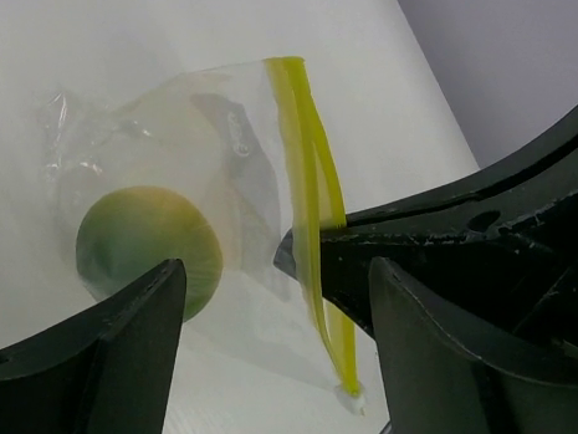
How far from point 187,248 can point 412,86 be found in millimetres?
454

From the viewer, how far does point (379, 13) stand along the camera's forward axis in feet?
1.92

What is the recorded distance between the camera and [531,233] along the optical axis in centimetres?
12.7

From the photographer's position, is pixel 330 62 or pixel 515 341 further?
pixel 330 62

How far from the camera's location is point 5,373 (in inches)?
2.39

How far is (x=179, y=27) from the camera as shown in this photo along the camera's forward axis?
15.47 inches

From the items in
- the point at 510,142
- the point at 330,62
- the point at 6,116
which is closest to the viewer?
the point at 6,116

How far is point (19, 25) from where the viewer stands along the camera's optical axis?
311 millimetres

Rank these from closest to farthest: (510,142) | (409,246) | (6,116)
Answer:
1. (409,246)
2. (6,116)
3. (510,142)

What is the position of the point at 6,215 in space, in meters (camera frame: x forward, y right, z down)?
(0.280, -0.167, -0.001)

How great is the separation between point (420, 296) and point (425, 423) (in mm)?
27

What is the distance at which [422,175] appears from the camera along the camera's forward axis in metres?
0.56

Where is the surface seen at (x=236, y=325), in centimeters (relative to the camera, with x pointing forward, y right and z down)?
(36.0, -3.9, 8.0)

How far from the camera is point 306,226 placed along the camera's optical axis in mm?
172

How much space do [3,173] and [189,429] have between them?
0.658 ft

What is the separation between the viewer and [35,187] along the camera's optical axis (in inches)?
11.56

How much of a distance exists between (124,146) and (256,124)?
119 millimetres

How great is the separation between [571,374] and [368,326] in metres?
0.11

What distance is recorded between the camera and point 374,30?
57.0 cm

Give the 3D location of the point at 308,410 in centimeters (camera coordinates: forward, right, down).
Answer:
(38.4, 1.5, 15.2)

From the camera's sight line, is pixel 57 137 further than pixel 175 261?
Yes

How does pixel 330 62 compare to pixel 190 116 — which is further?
pixel 330 62

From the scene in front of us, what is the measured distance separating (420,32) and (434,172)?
0.22 meters
